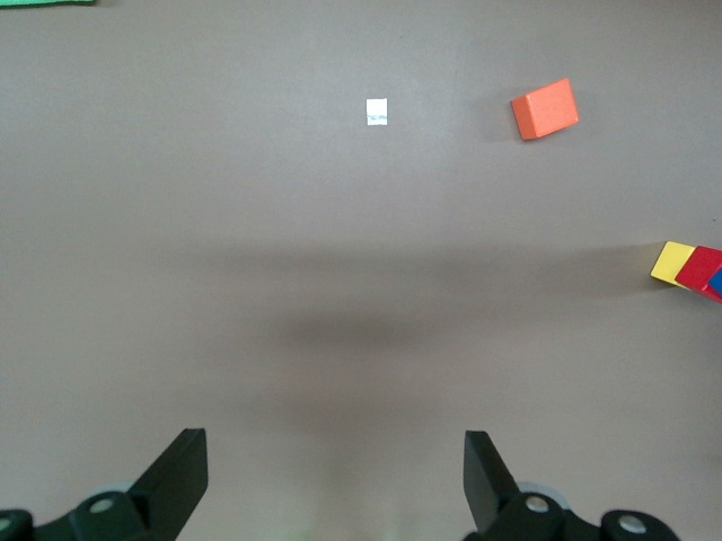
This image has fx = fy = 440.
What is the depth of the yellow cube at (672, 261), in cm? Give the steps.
True size ≈ 5.2 cm
Edges: (668, 281), (677, 242)
Size in the image = sqrt((677 - 668)^2 + (281 - 242)^2) = 40 px
Distance from the camera = focal length * true size / size in the image = 440 * 5.2 / 40 = 57.2 cm
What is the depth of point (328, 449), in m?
0.634
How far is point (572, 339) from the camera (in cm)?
59.5
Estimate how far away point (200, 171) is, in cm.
53.5
